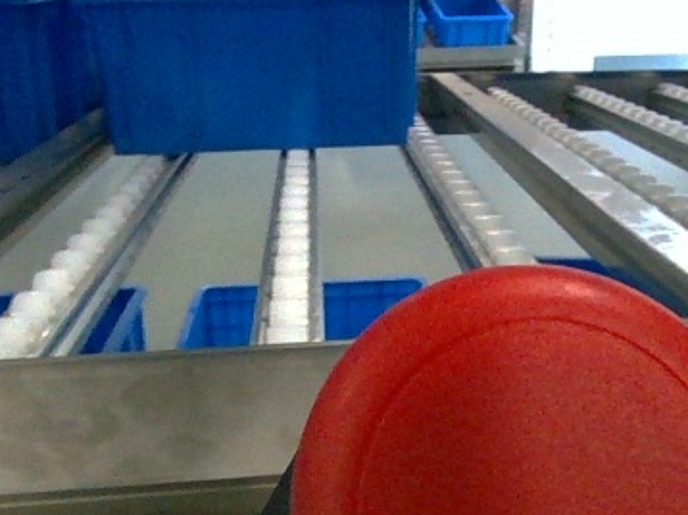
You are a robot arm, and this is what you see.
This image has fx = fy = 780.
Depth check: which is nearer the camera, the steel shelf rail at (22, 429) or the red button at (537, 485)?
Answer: the red button
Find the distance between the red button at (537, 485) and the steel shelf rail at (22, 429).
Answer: 34 centimetres
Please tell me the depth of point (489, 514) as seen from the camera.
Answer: 6 centimetres
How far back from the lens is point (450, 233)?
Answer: 64 centimetres
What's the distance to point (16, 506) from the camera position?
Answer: 38 centimetres
